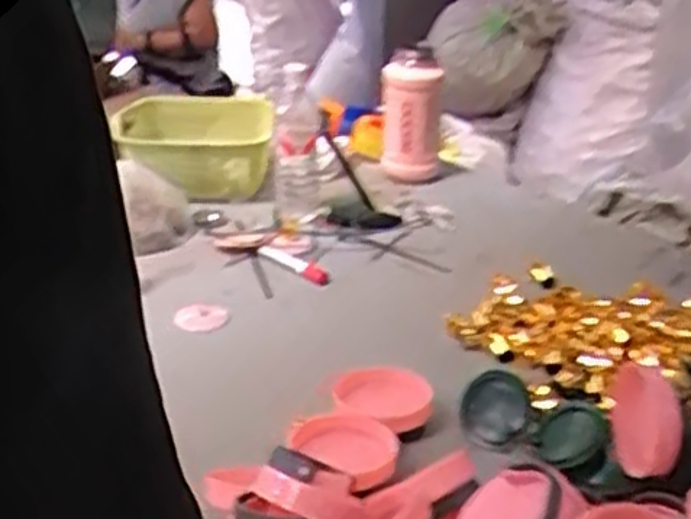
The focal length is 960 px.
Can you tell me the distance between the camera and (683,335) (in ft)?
3.842

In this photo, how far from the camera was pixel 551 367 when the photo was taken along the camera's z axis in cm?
110.6

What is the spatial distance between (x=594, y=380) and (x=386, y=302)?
0.347 m

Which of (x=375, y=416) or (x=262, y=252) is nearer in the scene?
(x=375, y=416)

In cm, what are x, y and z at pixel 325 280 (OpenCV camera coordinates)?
(-2.7, 2.8, 128.7)

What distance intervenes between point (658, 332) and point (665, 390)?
0.334 m

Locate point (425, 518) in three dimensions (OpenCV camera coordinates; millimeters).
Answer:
(61, 199, 734)

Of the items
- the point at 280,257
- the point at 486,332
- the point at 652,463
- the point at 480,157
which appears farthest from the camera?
the point at 480,157

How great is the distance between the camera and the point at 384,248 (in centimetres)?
139.1

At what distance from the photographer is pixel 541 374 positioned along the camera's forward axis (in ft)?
3.632

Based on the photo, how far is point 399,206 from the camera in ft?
4.969

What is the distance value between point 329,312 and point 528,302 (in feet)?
0.848

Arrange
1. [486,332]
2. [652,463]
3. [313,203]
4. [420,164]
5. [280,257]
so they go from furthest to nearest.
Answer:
[420,164], [313,203], [280,257], [486,332], [652,463]

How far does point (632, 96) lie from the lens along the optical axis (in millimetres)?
2736

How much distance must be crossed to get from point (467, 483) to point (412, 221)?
0.705m

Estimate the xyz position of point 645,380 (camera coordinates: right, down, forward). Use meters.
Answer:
(0.276, 0.111, 0.874)

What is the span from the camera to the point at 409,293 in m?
1.317

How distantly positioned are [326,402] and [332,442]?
58mm

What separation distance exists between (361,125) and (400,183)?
0.416ft

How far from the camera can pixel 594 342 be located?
116.4 cm

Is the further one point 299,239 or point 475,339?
point 299,239

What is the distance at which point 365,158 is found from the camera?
1.759m

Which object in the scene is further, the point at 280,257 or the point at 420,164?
the point at 420,164
